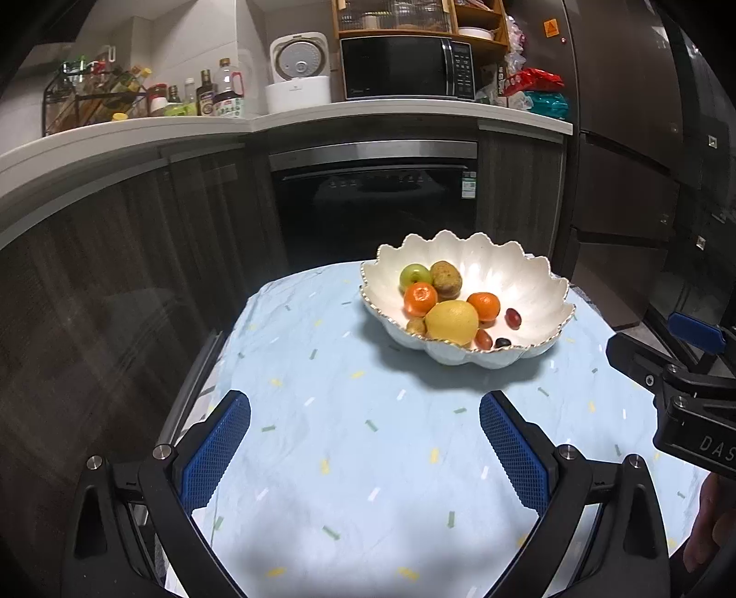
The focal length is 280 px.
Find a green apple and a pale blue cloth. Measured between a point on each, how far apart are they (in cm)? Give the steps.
Green apple: at (415, 273), depth: about 39.0 cm
Pale blue cloth: at (318, 368), depth: about 32.2 cm
Difference in the image plane: about 17.4 cm
Depth difference = 39.0 - 32.2 = 6.8 cm
Total distance = sqrt(difference in the image plane^2 + depth difference^2) = sqrt(17.4^2 + 6.8^2) = 18.7 cm
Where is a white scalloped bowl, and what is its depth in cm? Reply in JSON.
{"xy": [525, 285], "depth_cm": 38.5}
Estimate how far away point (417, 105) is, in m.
0.577
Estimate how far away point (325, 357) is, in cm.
33.7
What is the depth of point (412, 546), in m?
0.156
